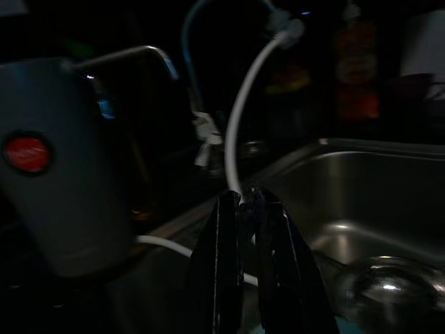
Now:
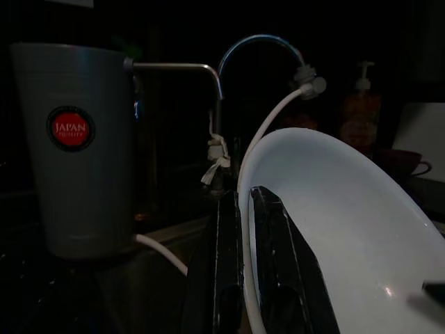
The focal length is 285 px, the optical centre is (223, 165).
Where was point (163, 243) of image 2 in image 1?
[170, 238]
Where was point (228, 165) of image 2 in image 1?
[220, 141]
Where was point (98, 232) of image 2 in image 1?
[95, 246]
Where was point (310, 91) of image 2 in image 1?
[287, 39]
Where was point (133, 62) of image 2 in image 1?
[73, 64]
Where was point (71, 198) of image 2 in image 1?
[55, 221]
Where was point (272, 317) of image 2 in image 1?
on the gripper
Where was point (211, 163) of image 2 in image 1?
[202, 143]
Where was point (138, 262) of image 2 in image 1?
[148, 263]
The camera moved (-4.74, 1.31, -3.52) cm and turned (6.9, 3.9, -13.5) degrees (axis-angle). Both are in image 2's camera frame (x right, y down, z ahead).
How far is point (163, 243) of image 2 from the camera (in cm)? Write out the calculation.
Same point in image 1: (170, 238)
Lens distortion: small
Corrected for the turn = (170, 238) rotated by (-6.9, -3.9, 13.5) degrees = (127, 259)
Parallax in x = 127 - 163 = -36 px
Pixels from centre = 127 - 223 = -96 px
Depth = (focal length * move right - pixels from centre * move ahead) / parallax = (285 * (-4.74) - (-96) * (-3.52)) / (-36) = (-1350.9 - 337.92) / (-36) = -1688.82 / (-36) = 46.9 cm
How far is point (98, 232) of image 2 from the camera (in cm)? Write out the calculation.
Same point in image 1: (95, 246)
Lens distortion: small
Corrected for the turn = (95, 246) rotated by (-6.9, -3.9, 13.5) degrees = (45, 250)
Parallax in x = 45 - 98 = -53 px
Pixels from centre = 45 - 223 = -178 px
Depth = (focal length * move right - pixels from centre * move ahead) / parallax = (285 * (-4.74) - (-178) * (-3.52)) / (-53) = (-1350.9 - 626.56) / (-53) = -1977.46 / (-53) = 37.3 cm
